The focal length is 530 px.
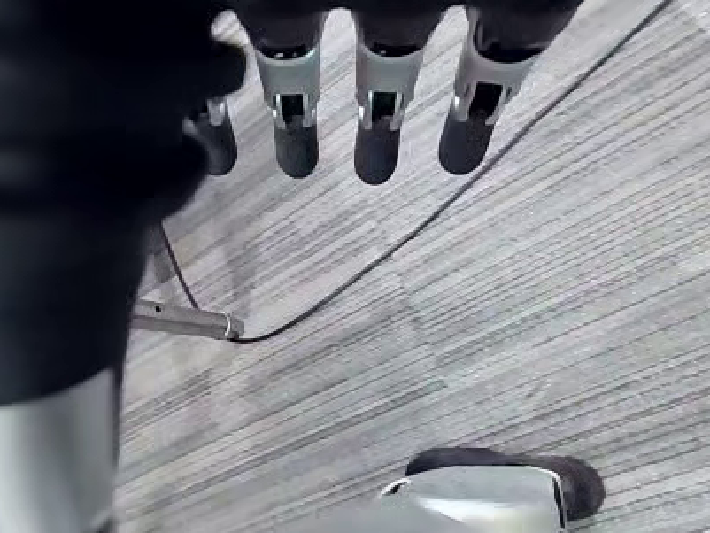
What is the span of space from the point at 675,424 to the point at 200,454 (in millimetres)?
545

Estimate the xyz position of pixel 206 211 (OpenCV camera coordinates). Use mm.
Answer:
(-232, -86, 811)

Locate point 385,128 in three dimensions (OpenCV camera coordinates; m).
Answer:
(0.009, -0.045, 0.177)

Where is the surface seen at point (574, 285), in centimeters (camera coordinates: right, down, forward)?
(21.8, 2.0, 57.5)

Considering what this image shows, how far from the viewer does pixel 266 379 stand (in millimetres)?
693

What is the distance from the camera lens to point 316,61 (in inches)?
5.66

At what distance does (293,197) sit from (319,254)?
9.8 cm

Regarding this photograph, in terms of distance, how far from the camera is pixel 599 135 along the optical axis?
23.48 inches

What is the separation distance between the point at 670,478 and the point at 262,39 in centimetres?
55.2

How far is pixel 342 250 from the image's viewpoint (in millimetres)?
691

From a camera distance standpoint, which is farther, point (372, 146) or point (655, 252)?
point (655, 252)

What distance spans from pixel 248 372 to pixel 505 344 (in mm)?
329

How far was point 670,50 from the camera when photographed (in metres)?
0.59

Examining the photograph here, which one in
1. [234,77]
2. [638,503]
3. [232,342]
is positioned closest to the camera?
[234,77]

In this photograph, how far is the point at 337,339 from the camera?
66.5cm

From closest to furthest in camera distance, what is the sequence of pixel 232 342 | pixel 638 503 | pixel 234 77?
pixel 234 77 < pixel 638 503 < pixel 232 342

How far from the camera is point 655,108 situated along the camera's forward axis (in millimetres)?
582

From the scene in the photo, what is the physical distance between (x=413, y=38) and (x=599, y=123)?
53.3 centimetres

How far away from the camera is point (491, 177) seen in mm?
630

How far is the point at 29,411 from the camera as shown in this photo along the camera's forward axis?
58 millimetres

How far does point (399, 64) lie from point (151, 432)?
75.4 cm

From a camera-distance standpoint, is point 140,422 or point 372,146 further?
point 140,422
